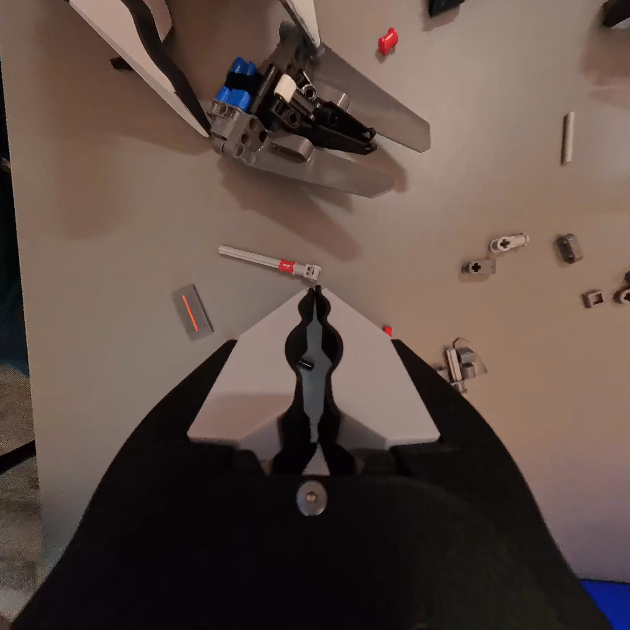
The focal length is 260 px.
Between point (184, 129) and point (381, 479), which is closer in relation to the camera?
point (381, 479)

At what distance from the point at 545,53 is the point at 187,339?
0.253 meters

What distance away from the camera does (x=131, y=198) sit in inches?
6.58

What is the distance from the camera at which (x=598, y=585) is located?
151 mm

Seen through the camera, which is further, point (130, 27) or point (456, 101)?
point (456, 101)

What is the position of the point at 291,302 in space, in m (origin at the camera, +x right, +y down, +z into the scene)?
(-0.010, -0.006, 0.117)

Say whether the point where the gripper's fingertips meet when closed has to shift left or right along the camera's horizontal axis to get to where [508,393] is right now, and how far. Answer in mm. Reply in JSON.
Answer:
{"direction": "right", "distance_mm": 111}

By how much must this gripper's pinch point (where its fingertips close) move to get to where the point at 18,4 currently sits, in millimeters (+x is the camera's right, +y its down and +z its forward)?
(-182, -176, 10)

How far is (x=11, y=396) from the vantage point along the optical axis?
3.526 ft

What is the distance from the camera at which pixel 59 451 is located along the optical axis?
19.0cm

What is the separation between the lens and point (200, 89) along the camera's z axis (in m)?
0.156

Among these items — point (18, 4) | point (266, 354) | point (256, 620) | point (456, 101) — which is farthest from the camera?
point (18, 4)

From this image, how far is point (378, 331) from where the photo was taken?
0.099 meters

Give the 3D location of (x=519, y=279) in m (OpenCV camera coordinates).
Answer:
(0.113, -0.020, 0.146)

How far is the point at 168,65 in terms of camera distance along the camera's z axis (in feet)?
0.422

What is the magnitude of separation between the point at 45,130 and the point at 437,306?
26.8 cm

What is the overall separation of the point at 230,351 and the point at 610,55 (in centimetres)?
22.9

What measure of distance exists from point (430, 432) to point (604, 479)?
174mm

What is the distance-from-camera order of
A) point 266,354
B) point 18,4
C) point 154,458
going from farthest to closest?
point 18,4, point 266,354, point 154,458

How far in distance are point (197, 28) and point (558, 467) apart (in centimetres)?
32.8

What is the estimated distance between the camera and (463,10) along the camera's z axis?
13.7 centimetres

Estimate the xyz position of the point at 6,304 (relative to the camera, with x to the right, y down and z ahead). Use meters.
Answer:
(-0.303, -0.010, 0.259)

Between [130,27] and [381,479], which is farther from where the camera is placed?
[130,27]

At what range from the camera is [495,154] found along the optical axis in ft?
0.465

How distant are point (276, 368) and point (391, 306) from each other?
0.095 m

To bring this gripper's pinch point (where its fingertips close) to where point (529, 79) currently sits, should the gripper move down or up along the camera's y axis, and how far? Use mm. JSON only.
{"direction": "up", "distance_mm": 106}

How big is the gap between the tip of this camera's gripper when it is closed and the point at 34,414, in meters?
0.223
